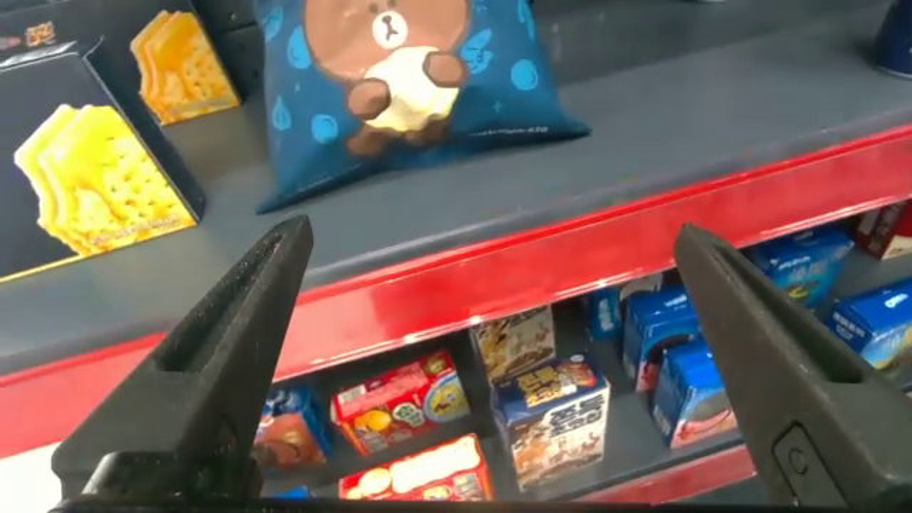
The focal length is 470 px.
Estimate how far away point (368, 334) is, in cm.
24.8
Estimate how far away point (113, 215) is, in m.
0.28
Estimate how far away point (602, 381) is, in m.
0.45
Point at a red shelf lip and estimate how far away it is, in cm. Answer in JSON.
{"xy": [422, 298], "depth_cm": 24.6}
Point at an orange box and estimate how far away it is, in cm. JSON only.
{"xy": [409, 399], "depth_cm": 56.7}
